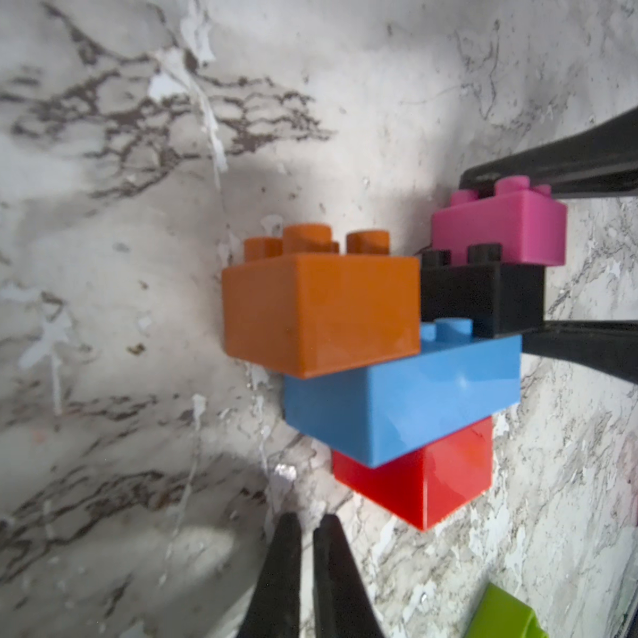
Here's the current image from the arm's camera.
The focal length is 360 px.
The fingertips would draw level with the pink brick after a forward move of 3.0 cm.
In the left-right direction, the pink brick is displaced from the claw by 5.4 cm to the right.
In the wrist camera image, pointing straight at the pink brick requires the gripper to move up.
